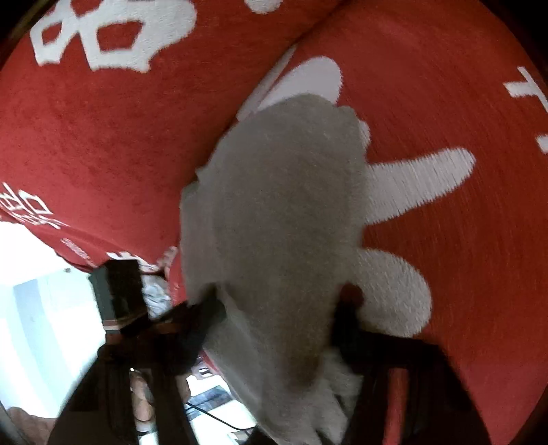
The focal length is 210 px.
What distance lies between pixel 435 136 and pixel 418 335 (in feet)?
0.287

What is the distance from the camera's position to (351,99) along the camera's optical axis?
89 mm

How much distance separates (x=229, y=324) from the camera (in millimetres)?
149

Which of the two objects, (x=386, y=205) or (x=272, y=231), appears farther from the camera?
(x=272, y=231)

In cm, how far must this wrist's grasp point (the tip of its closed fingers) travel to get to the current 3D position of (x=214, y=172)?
11.4

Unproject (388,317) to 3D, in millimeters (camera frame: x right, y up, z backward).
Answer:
(55, -41, -81)

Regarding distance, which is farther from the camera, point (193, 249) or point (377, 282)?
point (193, 249)

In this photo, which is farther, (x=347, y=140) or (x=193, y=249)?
(x=193, y=249)

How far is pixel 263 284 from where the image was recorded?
0.125 metres

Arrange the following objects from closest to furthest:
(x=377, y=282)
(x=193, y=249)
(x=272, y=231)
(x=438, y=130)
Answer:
1. (x=438, y=130)
2. (x=377, y=282)
3. (x=272, y=231)
4. (x=193, y=249)

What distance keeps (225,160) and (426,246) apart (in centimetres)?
15.3

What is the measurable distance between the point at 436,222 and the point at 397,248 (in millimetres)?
21

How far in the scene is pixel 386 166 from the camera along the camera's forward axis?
0.082 metres

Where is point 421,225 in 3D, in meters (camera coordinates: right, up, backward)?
(0.063, 0.002, -0.072)

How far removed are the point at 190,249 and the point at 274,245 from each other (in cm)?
12.7

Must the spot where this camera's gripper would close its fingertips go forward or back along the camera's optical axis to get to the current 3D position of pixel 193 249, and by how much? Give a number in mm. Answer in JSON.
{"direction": "forward", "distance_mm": 77}

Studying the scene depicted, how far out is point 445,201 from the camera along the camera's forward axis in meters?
0.063

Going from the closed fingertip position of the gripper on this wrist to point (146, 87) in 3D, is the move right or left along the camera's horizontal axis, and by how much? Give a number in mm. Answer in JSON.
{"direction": "left", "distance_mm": 93}

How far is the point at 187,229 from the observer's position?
0.745 feet

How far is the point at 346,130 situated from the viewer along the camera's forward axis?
0.307ft

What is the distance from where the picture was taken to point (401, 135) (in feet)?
0.243

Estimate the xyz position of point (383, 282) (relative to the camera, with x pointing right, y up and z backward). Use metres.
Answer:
(0.051, -0.024, -0.085)

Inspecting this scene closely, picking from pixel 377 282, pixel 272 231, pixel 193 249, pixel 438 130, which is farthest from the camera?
pixel 193 249

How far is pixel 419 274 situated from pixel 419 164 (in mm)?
47

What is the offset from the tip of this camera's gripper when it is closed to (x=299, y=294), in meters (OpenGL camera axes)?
(0.014, 0.001, 0.018)

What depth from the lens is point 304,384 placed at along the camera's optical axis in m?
0.101

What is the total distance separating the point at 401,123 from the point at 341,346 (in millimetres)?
104
